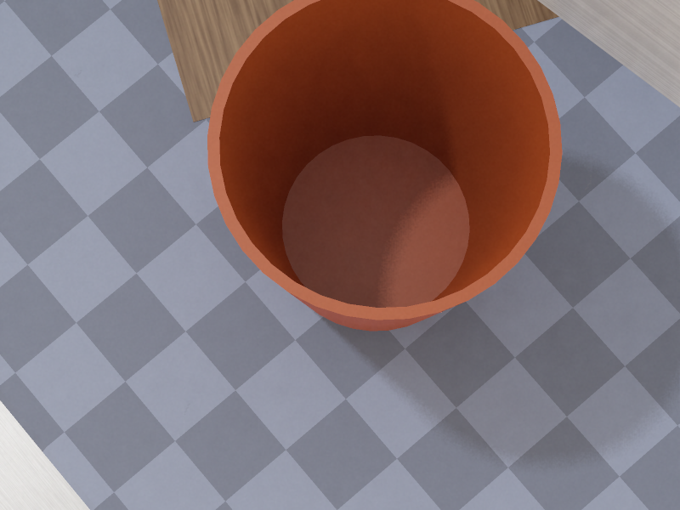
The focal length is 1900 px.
> the depth at the cup at pixel (384,155) in centimetres?
56.2
> What depth does the camera see pixel (474,195) at in centimetres?
54.8
> Is pixel (627,42) nearer the camera than pixel (247,64) is? Reply YES or NO.
NO
> What's the 3D distance the cup at pixel (384,155) to pixel (327,153) in centimetres?
1.7
> Is it the case that pixel (414,314) is closer to the camera than pixel (278,191)? Reply YES or NO.
YES
> Quick one: depth of pixel (249,456) in centimetres?
54.8
> I'd like the distance from the camera to pixel (327,153). In centimetres, please.
56.2
